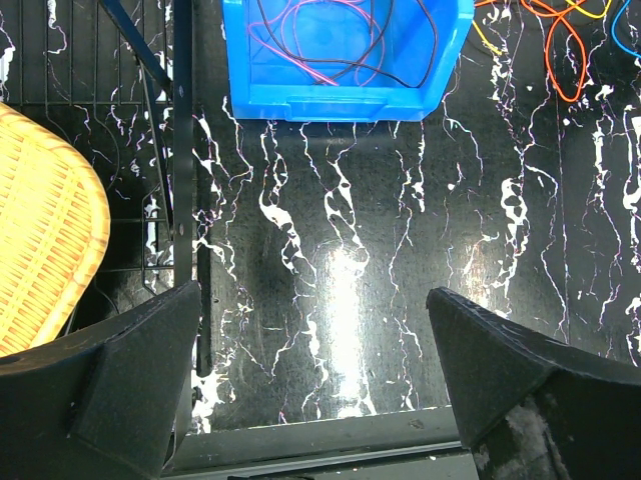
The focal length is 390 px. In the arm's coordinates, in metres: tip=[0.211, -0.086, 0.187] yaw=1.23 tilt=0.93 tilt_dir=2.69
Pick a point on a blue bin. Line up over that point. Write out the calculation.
Blue bin: pixel (272, 89)
Going straight down, the gripper lands at: (286, 277)
Error right in the image ≈ -0.016 m
Error up in the image ≈ 0.133 m
Image right, in the arm's axes = (cos(yaw), sin(yaw)) = (cos(1.23), sin(1.23)) = (0.334, 0.942)
Image up, in the arm's axes = (-sin(yaw), cos(yaw)) = (-0.942, 0.334)
Move = error right × image right + error up × image up = -0.016 × (0.334, 0.942) + 0.133 × (-0.942, 0.334) = (-0.131, 0.029) m
Target = tip + move = (0.211, -0.086) + (-0.131, 0.029) = (0.080, -0.057) m
Distance to move = √((-0.131)² + 0.029²) = 0.134 m
Lined up before moving (within 0.02 m)? 0.134 ≥ 0.02, so no
